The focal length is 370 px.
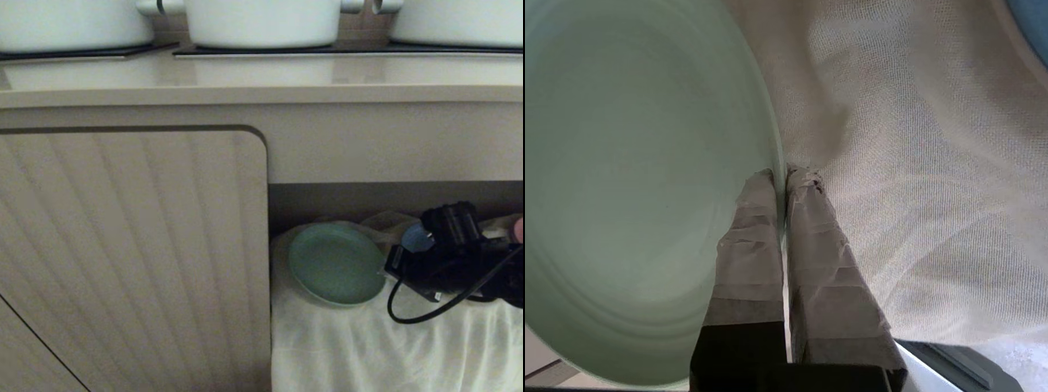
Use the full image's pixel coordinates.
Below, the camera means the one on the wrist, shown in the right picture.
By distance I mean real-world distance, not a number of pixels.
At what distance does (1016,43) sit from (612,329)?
21.7cm

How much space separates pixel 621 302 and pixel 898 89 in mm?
178

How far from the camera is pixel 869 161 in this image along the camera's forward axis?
0.479 ft

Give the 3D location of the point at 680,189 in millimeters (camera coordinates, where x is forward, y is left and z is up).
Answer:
(178, 52, 3)

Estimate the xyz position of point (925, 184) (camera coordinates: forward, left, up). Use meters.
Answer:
(0.140, -0.051, 0.004)

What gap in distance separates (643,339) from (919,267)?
144 millimetres

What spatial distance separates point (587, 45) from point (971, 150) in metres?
0.169

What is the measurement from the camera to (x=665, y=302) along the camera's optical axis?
0.196m

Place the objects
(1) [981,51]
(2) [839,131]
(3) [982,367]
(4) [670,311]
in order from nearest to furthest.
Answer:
1. (1) [981,51]
2. (2) [839,131]
3. (4) [670,311]
4. (3) [982,367]

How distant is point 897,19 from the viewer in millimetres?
128

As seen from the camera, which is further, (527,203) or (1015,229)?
(527,203)

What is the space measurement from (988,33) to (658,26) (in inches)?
4.78

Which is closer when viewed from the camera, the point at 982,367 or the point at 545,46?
the point at 545,46

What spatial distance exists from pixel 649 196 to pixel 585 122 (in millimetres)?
51

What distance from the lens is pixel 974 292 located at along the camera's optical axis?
0.160 meters

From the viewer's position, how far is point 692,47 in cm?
14.9

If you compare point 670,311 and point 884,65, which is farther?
point 670,311

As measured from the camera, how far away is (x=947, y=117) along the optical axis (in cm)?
12.9

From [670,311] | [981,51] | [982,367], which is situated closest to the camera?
[981,51]

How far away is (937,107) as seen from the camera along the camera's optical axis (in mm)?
129

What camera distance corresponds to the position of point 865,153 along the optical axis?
0.146 m

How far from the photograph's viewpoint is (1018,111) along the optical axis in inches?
4.61

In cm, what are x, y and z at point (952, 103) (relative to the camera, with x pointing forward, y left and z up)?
(12.6, -5.4, 3.0)
